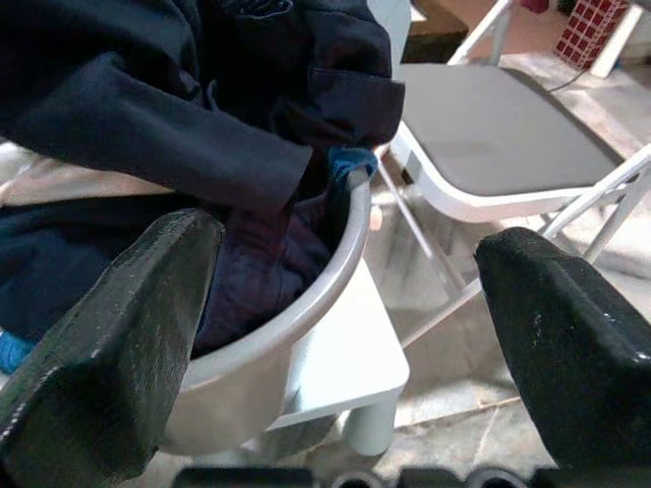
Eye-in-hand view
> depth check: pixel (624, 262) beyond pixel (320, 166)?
Yes
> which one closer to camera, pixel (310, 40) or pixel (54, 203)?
pixel (54, 203)
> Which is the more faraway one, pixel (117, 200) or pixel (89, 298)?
pixel (117, 200)
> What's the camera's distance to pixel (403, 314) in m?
0.909
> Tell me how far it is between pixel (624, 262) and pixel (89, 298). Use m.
1.225
